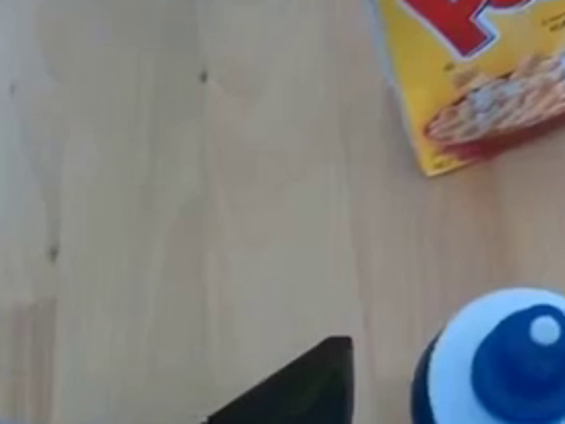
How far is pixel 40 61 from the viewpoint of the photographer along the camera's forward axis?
0.268 meters

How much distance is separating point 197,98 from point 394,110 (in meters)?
0.068

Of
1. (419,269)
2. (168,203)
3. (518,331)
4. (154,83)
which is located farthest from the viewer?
(154,83)

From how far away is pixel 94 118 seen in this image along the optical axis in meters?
0.251

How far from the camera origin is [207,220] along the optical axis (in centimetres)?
22.2

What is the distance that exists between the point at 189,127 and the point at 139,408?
9.3 cm

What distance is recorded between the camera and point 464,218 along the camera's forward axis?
199mm

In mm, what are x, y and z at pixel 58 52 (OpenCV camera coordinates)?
(-78, -57, 268)

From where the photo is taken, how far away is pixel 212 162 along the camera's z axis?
0.231 m

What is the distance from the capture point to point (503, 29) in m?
0.154

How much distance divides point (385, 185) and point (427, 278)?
0.034 meters

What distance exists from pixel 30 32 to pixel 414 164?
15.5cm

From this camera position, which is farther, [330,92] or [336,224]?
[330,92]

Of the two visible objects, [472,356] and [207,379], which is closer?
[472,356]

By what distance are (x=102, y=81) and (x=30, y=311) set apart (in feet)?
0.274

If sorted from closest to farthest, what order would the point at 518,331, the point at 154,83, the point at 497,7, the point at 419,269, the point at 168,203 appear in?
the point at 518,331 → the point at 497,7 → the point at 419,269 → the point at 168,203 → the point at 154,83

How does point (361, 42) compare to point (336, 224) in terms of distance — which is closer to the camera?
point (336, 224)

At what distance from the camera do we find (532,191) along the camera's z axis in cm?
19.6

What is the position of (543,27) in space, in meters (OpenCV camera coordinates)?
(0.063, -0.045, 0.156)

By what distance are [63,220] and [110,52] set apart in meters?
0.065

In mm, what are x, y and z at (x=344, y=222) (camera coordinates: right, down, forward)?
(20, 3, 209)

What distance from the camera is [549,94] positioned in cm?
18.1

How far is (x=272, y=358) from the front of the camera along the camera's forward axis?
198 mm
